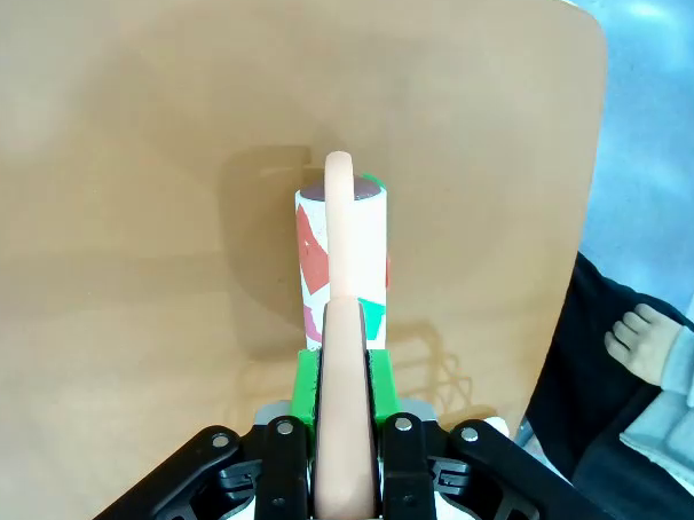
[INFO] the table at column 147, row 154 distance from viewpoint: 0.186m.
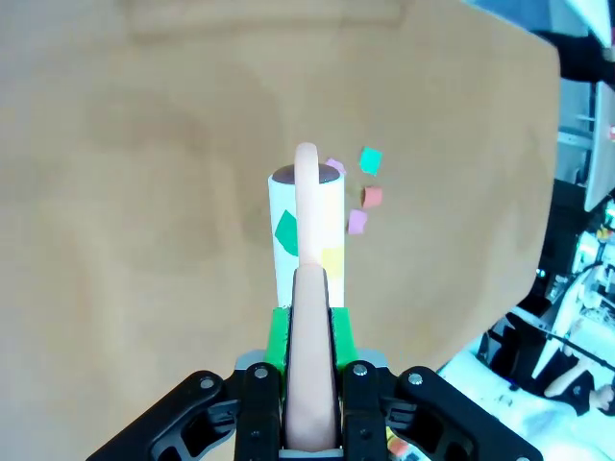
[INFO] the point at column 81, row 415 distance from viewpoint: 0.244m.
